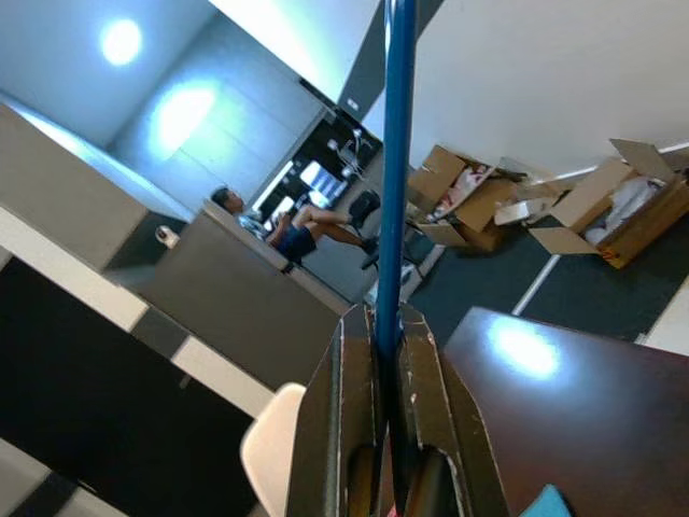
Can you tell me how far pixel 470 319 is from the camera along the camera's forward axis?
58.2 cm

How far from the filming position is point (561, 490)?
310 millimetres

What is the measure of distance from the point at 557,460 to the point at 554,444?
0.01 metres

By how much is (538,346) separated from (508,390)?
0.05m

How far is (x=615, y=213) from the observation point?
1568 mm

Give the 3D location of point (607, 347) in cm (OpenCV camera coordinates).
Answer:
(21.4, 7.4, 35.7)

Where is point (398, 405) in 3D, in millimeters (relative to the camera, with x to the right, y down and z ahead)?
(9, 26, 75)

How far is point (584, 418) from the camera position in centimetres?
33.3

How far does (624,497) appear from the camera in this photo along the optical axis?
268 millimetres

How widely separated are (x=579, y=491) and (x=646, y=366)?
0.329 ft

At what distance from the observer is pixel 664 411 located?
0.28 metres

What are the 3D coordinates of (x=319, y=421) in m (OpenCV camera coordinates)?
(-0.004, 0.026, 0.070)

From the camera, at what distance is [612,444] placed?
0.977 feet

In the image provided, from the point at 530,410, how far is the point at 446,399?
1.197 ft

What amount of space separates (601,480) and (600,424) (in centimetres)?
4.1

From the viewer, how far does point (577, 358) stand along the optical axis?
0.38 metres

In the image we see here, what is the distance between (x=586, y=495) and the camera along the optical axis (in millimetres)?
291
